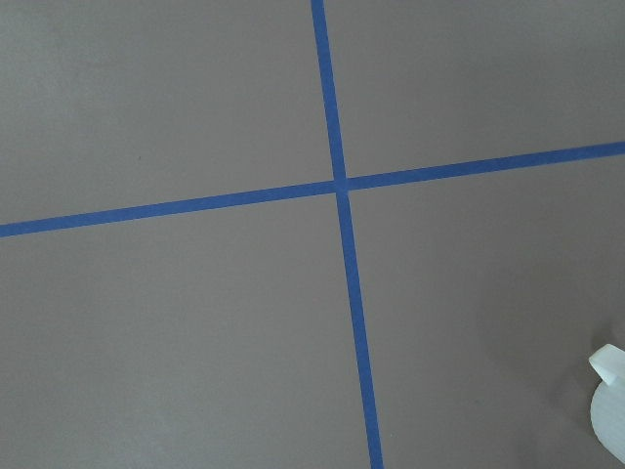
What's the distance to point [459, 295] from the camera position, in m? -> 0.36 meters
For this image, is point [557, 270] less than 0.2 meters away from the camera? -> No
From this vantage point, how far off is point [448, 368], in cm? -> 36 centimeters
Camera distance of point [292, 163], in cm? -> 36 centimeters
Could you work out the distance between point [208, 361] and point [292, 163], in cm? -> 17 centimeters
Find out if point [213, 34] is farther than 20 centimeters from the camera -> Yes
